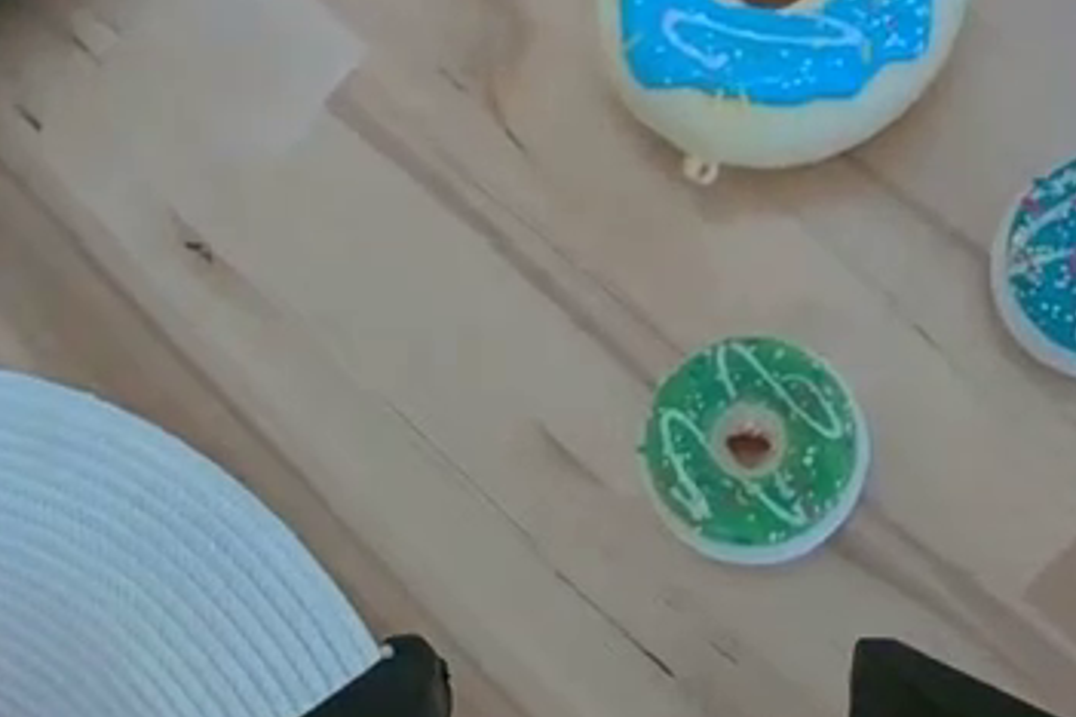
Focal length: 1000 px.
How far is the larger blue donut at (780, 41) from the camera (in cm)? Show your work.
Real size ≈ 7.1 cm
Opposite edges: (611, 65), (942, 65)
Size in the image = 942 - 611 = 331 px
Distance from the camera = focal length · real size / size in the image = 1000 · 7.1 / 331 = 21.5 cm
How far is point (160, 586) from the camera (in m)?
0.264
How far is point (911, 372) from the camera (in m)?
0.224
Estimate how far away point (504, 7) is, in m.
0.261
